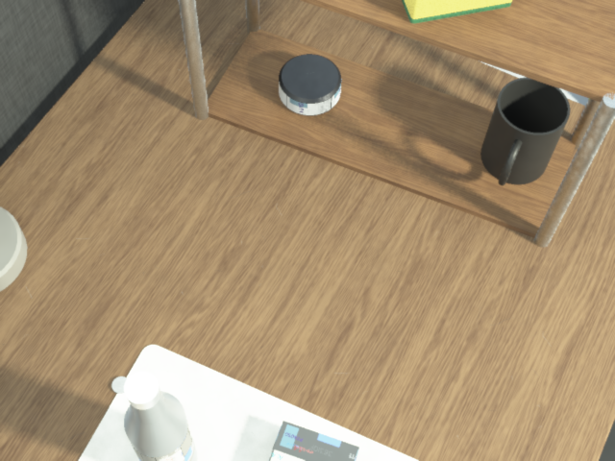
how far away is the can near (309, 84) from the camera in this shot
Report lengths in cm. Number only.
Answer: 120.9
In this picture, how far from the camera is the bottle near (157, 422) in cm? Number only.
Answer: 84.0
Are the camera and the mug near (517, 144) separated by more than 70 centimetres? Reply YES or NO.
Answer: YES
How far from the camera would you say the surface at (506, 89) is in cm? Number only.
Answer: 112.6
How distant is the bottle near (157, 422) from the can near (309, 84) in cm? Number only.
Answer: 54.4
Depth of the surface at (591, 104) from the viewer in cm? Number only.
Answer: 113.9
